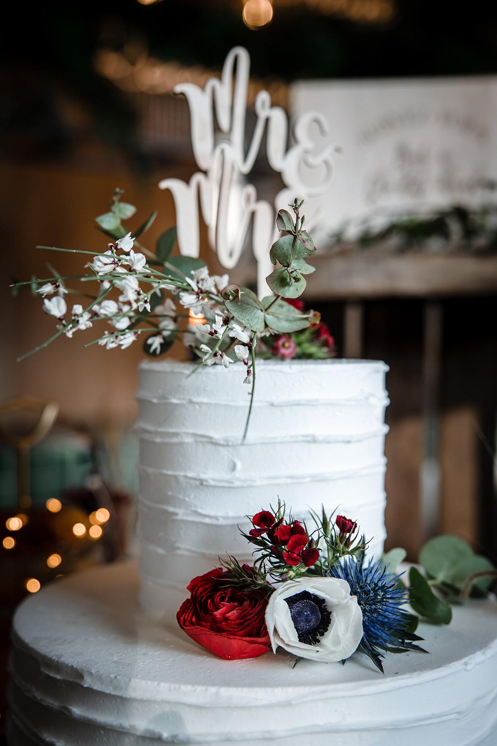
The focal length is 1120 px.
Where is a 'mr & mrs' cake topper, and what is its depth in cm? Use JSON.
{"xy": [239, 163], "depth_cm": 77.7}
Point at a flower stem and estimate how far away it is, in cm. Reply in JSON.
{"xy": [252, 386], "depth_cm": 63.0}
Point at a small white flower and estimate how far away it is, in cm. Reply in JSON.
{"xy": [311, 615], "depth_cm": 60.5}
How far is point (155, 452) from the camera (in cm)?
70.5
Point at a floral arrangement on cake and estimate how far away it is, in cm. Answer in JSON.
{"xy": [188, 299], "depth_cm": 64.1}
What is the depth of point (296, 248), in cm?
61.4
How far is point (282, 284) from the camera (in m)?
0.615
